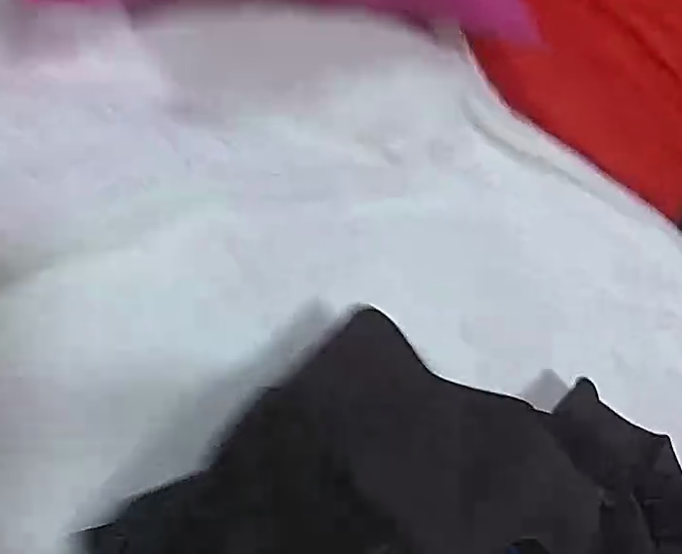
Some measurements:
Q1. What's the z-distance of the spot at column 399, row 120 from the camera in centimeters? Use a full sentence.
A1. The z-distance from the camera to the spot at column 399, row 120 is 47.7 cm.

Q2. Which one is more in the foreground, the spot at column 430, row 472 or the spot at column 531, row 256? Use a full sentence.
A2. The spot at column 430, row 472 and the spot at column 531, row 256 differ in depth, and the closer of them is the spot at column 430, row 472.

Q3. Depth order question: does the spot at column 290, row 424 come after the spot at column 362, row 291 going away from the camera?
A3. no

